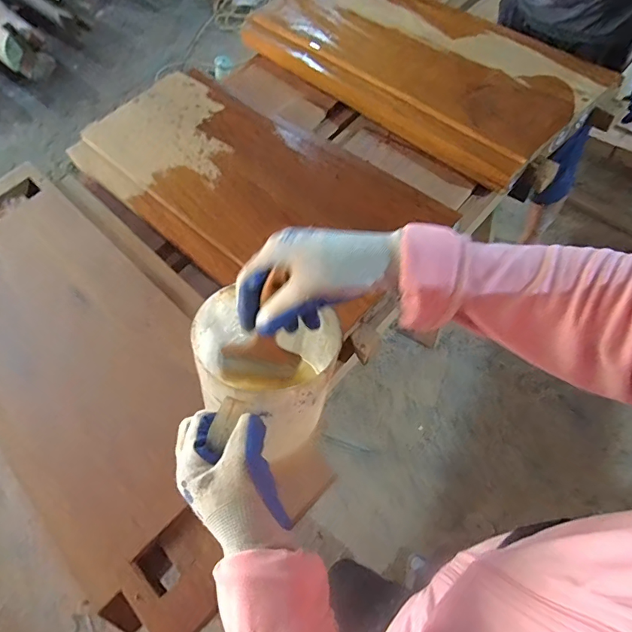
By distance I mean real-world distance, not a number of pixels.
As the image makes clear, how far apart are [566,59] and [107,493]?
3.915 feet

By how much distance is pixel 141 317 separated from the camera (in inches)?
29.19

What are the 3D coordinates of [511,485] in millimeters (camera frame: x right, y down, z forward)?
(581, 505, 1285)

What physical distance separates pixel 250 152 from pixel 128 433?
596 mm

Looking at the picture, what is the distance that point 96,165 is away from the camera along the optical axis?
95.2cm

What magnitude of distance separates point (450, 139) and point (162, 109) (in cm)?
66.3

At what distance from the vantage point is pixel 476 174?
33.48 inches

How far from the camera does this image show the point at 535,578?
286mm

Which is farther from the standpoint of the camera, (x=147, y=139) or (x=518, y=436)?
(x=518, y=436)

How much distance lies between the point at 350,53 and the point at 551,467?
4.161 ft

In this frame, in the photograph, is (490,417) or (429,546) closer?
(429,546)

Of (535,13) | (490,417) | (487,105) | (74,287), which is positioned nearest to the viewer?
(74,287)

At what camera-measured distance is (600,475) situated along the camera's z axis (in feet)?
4.108

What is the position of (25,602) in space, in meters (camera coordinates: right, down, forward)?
(-0.889, 0.878, 1.324)

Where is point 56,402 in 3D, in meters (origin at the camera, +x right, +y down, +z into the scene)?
(-0.410, 0.136, 0.680)

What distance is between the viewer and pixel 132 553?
571 millimetres

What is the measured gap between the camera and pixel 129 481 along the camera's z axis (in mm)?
612

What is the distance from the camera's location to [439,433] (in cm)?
135.9

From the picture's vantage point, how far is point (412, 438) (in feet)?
4.439

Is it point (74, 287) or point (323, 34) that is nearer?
point (74, 287)

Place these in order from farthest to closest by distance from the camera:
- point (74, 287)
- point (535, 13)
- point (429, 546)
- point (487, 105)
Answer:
1. point (429, 546)
2. point (535, 13)
3. point (487, 105)
4. point (74, 287)

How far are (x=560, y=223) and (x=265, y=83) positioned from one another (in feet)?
4.022

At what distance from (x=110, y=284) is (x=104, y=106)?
208.9 cm
